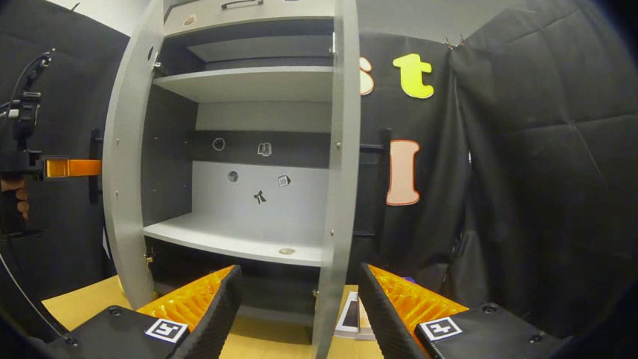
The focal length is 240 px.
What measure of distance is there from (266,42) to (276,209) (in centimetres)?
57.5

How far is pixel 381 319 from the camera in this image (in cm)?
9.6

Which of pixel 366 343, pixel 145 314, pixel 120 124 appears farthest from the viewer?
pixel 366 343

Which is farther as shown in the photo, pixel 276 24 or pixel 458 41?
pixel 458 41

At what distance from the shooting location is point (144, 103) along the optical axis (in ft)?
1.413

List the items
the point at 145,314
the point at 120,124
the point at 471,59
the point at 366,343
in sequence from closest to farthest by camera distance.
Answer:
1. the point at 145,314
2. the point at 120,124
3. the point at 366,343
4. the point at 471,59

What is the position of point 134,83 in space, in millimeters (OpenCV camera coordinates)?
(-401, -236, 367)

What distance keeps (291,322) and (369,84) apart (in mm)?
1034

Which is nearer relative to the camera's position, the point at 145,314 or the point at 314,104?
the point at 145,314

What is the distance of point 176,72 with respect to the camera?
1.758 feet

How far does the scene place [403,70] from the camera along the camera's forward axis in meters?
0.944

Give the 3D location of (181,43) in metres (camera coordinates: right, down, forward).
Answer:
(-0.380, -0.434, 0.488)

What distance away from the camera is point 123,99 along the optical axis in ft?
1.119

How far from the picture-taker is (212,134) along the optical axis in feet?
2.416

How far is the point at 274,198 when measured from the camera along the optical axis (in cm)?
75.1

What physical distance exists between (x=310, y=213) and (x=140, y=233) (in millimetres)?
502

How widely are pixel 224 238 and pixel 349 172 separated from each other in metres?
0.473

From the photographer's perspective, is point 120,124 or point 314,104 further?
point 314,104

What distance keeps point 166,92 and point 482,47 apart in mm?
1128

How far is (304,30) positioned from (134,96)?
44.0 cm

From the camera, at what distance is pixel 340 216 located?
20.2 cm

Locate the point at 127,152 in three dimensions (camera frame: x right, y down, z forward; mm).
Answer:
(-414, -61, 396)

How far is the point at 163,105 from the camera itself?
1.732 ft
